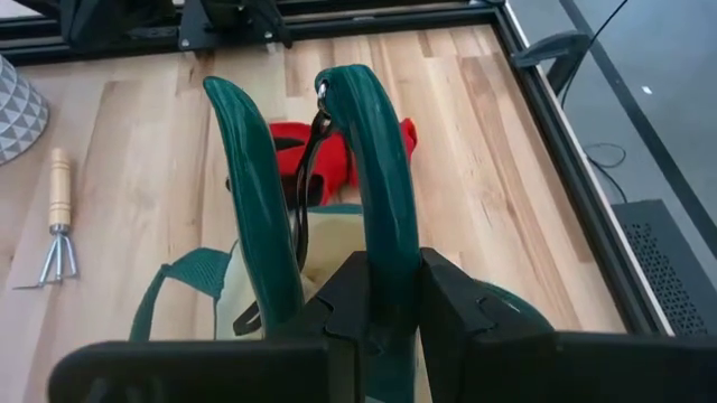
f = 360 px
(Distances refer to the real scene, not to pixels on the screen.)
Distance (the point at (643, 165), the point at (454, 240)): 149.6 cm.
Distance (the point at (57, 237), the point at (562, 80)): 62.9 cm.
Distance (the point at (623, 123), the point at (511, 36)): 138.9 cm.
lens-to-point at (57, 237) distance: 35.8 cm.
more distant of the point at (151, 170) / the point at (623, 123): The point at (623, 123).
the point at (643, 165) depth (from camera): 141.9 cm.
